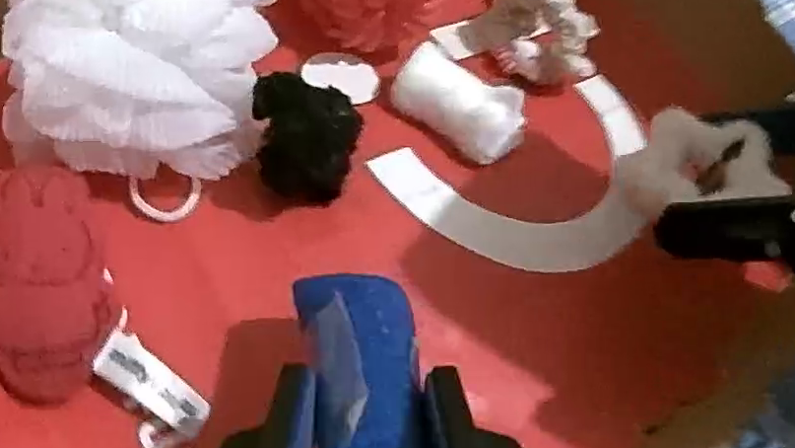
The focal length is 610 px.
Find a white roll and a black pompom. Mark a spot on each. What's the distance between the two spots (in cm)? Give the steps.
White roll: pixel (461, 111), depth ≈ 22.0 cm
Black pompom: pixel (308, 130), depth ≈ 17.7 cm
Offset across the image ≈ 5.4 cm
Depth offset = 22.0 − 17.7 = 4.3 cm
Distance = √(offset across the image² + depth offset²) = √(5.4² + 4.3²) = 6.9 cm
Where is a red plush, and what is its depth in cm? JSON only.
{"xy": [42, 288], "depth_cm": 14.5}
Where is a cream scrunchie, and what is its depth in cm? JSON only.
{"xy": [540, 22], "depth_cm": 24.4}
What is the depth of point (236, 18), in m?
0.182
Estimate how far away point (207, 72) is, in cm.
17.7
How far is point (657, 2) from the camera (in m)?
0.254
